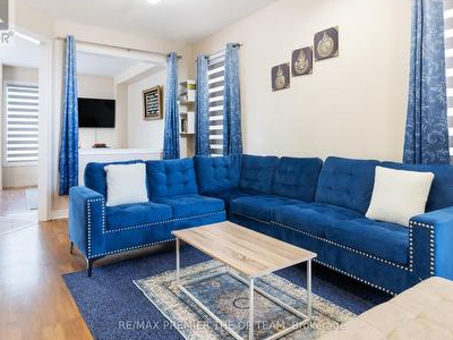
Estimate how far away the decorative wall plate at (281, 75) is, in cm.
383.4
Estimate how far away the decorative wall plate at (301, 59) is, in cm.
356.6
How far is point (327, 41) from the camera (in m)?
3.279
